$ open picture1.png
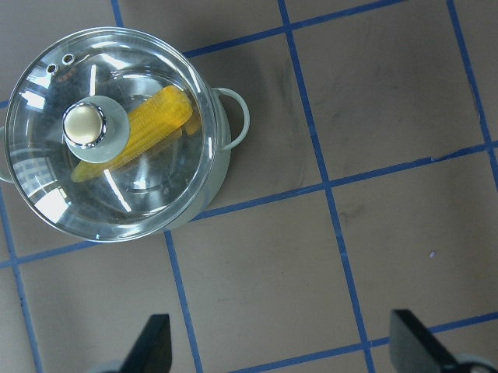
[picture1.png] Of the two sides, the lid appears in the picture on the left.
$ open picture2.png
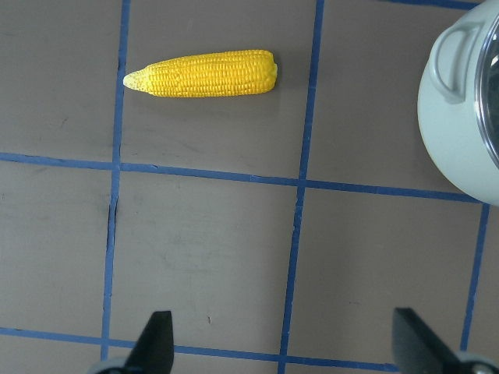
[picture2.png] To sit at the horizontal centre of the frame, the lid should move left.
